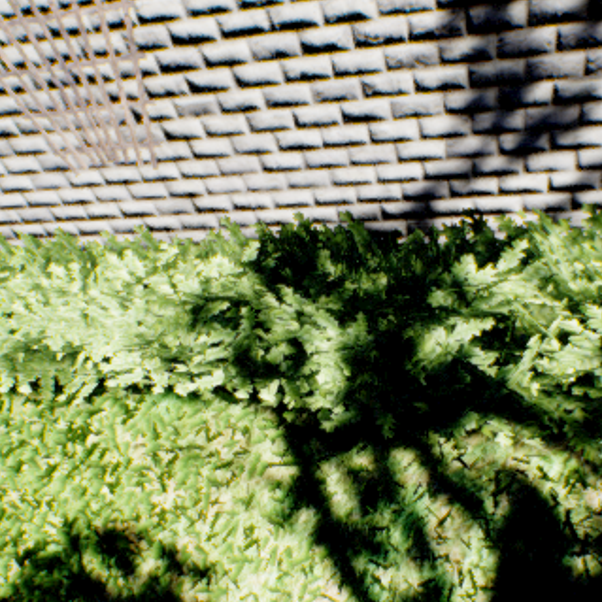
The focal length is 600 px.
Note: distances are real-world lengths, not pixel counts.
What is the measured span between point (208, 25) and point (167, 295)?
1433mm

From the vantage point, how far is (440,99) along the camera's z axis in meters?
3.01

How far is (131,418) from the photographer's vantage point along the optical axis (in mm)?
3846

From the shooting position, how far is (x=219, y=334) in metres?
3.16

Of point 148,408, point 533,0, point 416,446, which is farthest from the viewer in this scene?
point 148,408

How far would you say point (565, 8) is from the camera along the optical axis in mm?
2632

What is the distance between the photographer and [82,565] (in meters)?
3.54

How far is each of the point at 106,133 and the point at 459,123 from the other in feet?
6.35

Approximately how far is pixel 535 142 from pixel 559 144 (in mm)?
117

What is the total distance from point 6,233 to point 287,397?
2416mm

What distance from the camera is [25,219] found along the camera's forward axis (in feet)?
14.0

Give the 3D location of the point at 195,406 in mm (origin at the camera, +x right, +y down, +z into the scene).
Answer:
(-665, 697, 3879)

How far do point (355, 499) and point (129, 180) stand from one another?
230 centimetres

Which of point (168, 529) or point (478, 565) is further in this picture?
point (168, 529)

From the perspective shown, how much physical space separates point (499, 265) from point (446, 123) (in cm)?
75

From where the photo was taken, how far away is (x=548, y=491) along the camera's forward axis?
2831 mm

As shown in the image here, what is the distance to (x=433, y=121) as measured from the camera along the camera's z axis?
3092mm

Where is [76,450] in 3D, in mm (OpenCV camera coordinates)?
(-1456, 996, 3981)

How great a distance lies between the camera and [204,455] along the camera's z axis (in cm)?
368

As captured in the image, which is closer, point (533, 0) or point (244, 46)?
point (533, 0)

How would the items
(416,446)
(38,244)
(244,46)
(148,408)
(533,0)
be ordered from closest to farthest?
1. (533,0)
2. (244,46)
3. (416,446)
4. (148,408)
5. (38,244)

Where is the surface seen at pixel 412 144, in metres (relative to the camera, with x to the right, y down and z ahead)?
(0.59, -0.79, 3.20)

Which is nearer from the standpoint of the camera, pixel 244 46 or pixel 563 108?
pixel 563 108
